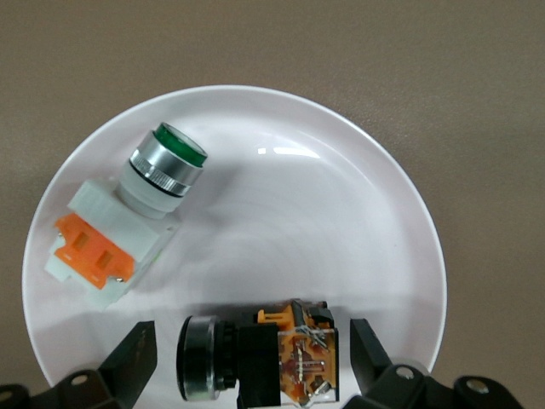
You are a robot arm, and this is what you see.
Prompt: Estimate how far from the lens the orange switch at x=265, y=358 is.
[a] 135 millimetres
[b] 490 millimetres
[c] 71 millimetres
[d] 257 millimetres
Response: [a] 135 millimetres

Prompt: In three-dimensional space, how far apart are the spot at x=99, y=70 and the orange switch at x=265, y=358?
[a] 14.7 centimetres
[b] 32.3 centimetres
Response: [a] 14.7 centimetres

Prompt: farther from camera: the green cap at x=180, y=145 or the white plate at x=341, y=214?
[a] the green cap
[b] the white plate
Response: [b] the white plate

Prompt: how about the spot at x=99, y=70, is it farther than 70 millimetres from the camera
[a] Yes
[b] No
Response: [a] Yes

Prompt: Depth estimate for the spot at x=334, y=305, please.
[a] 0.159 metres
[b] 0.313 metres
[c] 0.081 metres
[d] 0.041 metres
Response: [a] 0.159 metres

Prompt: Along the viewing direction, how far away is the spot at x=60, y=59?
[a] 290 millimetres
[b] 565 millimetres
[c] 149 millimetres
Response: [c] 149 millimetres

